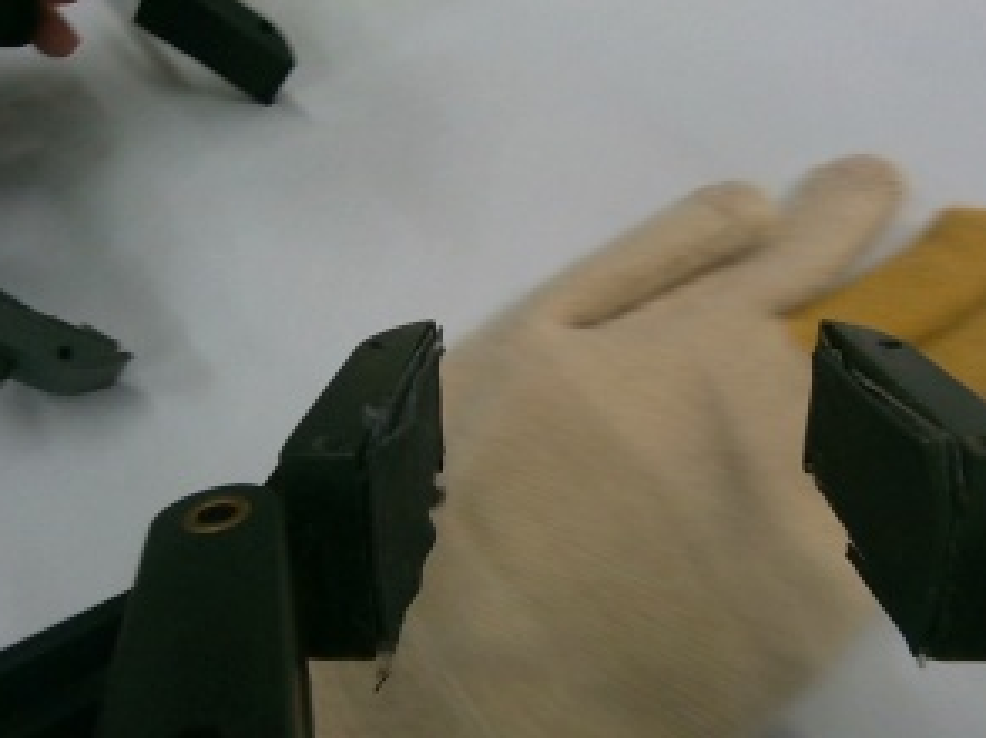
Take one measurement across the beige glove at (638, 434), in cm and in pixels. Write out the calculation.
Physical span ≈ 9.2 cm
Edge pixels: (523, 307), (836, 652)
Span in pixels = sqrt((836 - 523)^2 + (652 - 307)^2) = 466 px
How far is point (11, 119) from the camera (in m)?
0.215
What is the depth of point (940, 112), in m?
0.193
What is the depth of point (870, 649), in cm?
12.6
